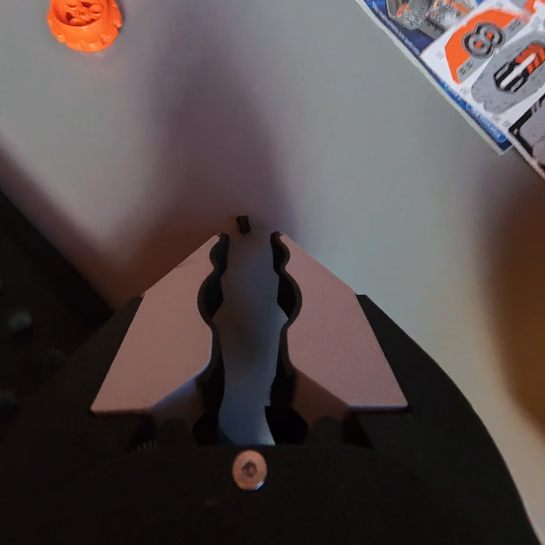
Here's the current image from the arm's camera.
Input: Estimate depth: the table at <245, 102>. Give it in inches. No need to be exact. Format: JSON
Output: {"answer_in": 7}
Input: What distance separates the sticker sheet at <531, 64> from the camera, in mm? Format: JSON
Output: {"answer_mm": 202}
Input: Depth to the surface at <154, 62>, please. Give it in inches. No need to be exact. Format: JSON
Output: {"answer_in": 7}
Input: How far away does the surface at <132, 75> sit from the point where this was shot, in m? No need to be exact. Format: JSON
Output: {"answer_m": 0.17}
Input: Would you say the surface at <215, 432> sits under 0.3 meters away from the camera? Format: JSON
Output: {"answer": true}
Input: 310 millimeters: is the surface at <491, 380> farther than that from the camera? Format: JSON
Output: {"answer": false}
